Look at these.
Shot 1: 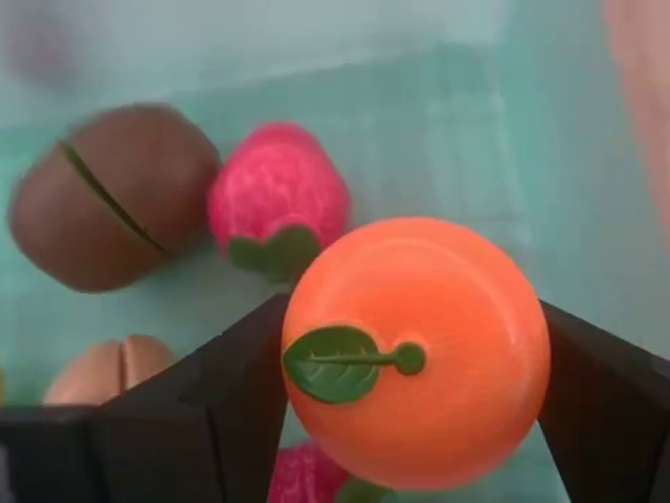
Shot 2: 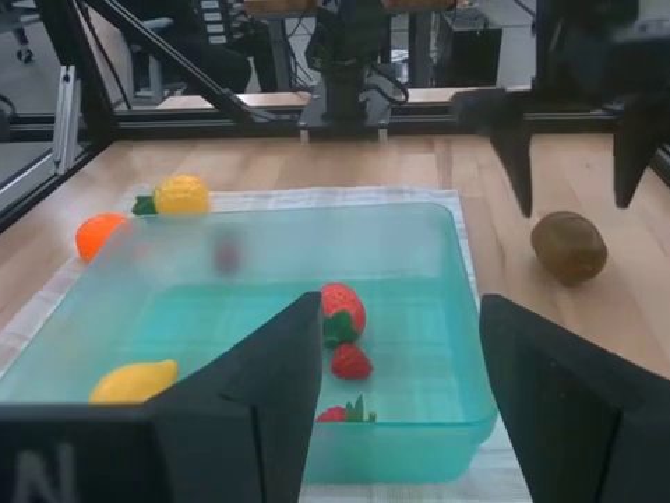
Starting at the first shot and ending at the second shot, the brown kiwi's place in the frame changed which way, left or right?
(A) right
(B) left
A
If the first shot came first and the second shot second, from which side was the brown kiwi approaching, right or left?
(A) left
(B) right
A
